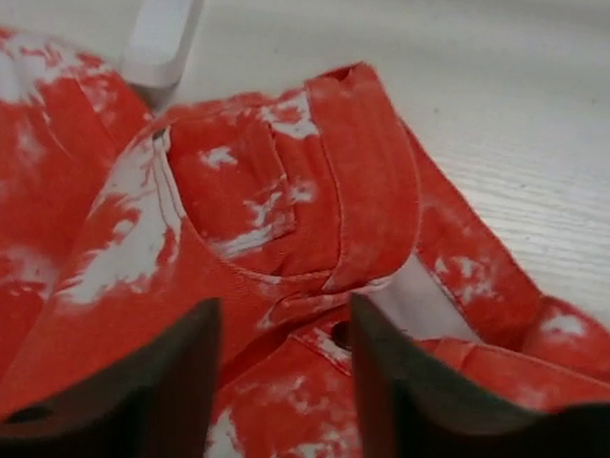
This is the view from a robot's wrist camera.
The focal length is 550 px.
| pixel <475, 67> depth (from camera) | 32 cm |
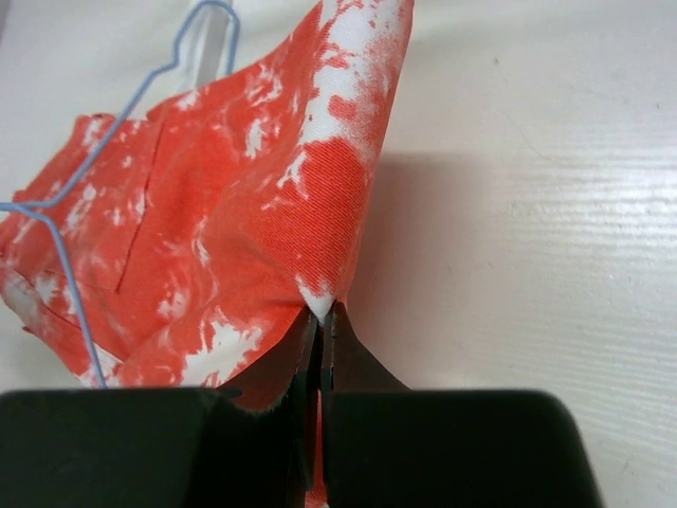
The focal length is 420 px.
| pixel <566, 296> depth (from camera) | 19 cm |
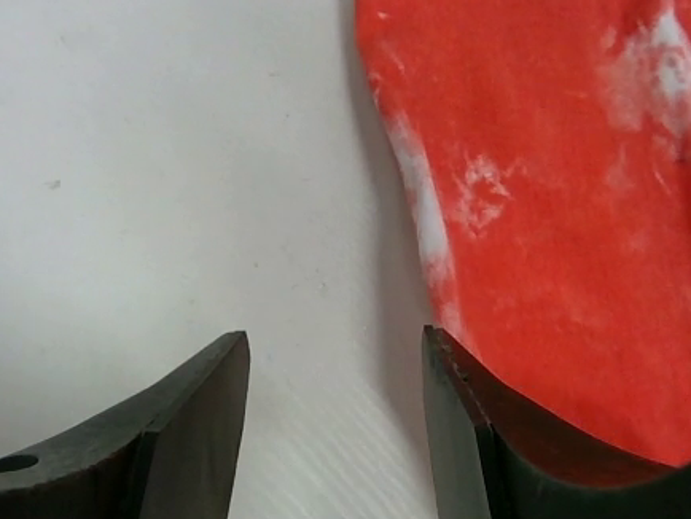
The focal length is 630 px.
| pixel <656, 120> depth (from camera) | 27 cm |
